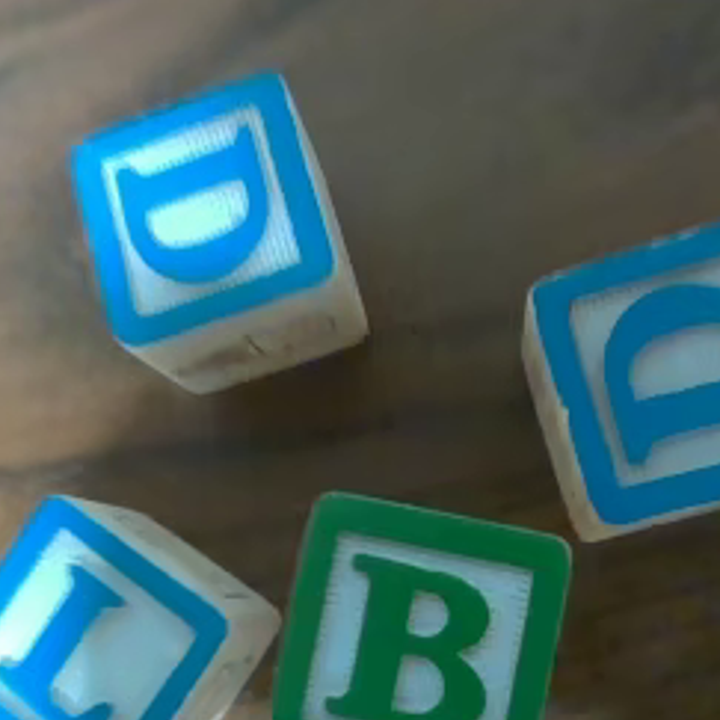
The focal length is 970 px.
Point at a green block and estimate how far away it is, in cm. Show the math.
Location: (428, 591)
Endpoints: (291, 618), (549, 670)
Span in the image = √((549 − 291)² + (670 − 618)²) = 263 px
True span ≈ 3.0 cm
Distance from the camera = focal length × true span / span in the image = 970 × 3.0 / 263 = 11.1 cm
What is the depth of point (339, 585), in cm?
11.3
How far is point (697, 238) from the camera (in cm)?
10.8
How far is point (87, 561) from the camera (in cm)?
12.1
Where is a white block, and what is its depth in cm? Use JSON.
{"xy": [111, 638], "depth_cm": 11.9}
